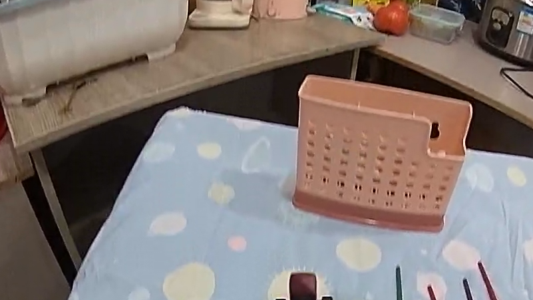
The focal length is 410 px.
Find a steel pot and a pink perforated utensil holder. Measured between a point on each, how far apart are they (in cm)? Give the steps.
Steel pot: pixel (522, 19), depth ≈ 88.4 cm
Pink perforated utensil holder: pixel (382, 154), depth ≈ 42.5 cm
Difference across the image ≈ 65.3 cm
Depth difference = 88.4 - 42.5 = 45.9 cm
Straight-line distance = sqrt(difference across the image^2 + depth difference^2) = sqrt(65.3^2 + 45.9^2) = 79.8 cm
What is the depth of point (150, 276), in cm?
38.8
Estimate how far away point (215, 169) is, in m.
0.532
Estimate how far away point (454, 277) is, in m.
0.423
